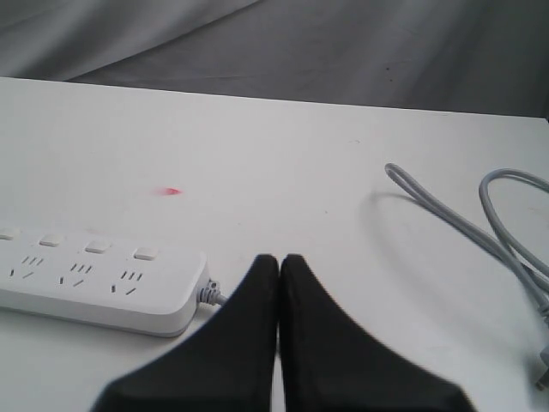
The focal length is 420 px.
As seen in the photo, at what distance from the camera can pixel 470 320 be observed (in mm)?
332

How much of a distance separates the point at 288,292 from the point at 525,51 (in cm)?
125.5

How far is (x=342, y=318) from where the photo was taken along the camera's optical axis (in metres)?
0.08

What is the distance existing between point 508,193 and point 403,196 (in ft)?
0.39

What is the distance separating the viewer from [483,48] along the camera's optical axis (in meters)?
1.12

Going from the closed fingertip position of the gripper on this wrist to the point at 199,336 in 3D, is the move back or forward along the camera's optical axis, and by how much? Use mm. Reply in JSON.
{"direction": "back", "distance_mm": 47}

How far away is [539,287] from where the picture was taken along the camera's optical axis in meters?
0.36

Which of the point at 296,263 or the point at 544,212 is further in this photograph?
the point at 544,212

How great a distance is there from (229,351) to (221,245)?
0.34 meters

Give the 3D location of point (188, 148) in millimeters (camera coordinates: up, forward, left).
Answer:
(53, 561, 113)

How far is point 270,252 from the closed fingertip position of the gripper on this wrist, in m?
0.27

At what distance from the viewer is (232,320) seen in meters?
0.08

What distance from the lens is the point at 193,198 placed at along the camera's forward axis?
0.46m

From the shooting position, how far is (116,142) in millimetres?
570

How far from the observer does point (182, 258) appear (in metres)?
0.34

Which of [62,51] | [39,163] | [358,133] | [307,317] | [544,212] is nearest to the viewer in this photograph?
[307,317]

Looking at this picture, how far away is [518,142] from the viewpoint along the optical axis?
58.4cm

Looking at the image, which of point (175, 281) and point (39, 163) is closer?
point (175, 281)

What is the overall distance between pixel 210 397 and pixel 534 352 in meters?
0.34

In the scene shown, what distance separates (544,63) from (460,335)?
1.06 metres

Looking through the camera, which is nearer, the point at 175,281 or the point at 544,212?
the point at 175,281

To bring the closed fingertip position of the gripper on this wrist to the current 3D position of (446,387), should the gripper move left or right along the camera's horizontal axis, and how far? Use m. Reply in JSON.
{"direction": "right", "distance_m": 0.021}

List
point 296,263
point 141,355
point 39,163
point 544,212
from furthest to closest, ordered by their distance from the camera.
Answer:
point 39,163 → point 544,212 → point 141,355 → point 296,263

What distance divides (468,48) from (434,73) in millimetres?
100

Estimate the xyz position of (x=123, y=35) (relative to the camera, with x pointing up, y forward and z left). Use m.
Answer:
(0.433, 1.212, 0.426)

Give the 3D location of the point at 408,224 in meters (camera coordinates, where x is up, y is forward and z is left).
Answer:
(-0.037, 0.430, -0.137)

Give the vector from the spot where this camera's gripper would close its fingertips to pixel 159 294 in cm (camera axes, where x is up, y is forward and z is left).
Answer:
(-4.4, 18.7, 8.5)
